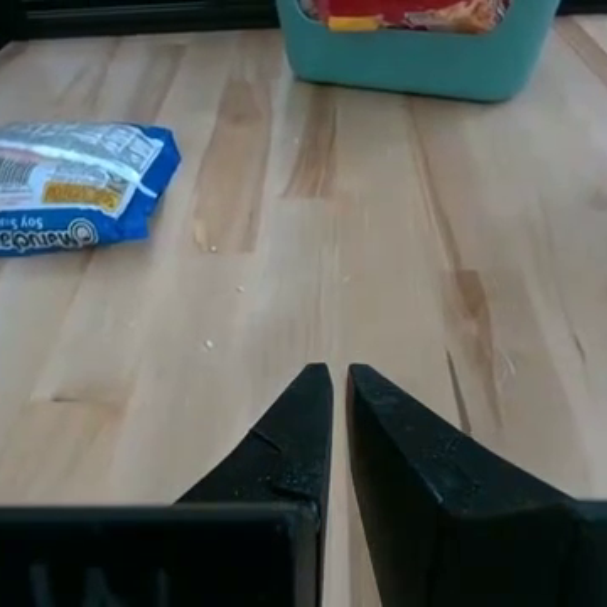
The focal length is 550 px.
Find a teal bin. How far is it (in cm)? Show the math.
Position in the image: (464, 66)
Endpoints: (287, 50), (540, 50)
Size in pixels = 540 - 287 = 253 px
Actual size ≈ 17.5 cm
Depth = focal length * actual size / size in pixels = 550 * 17.5 / 253 = 38.0 cm
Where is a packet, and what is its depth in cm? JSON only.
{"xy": [41, 186], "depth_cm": 28.3}
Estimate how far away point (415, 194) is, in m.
0.314
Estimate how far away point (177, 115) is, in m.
0.401
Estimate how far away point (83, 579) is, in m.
0.035
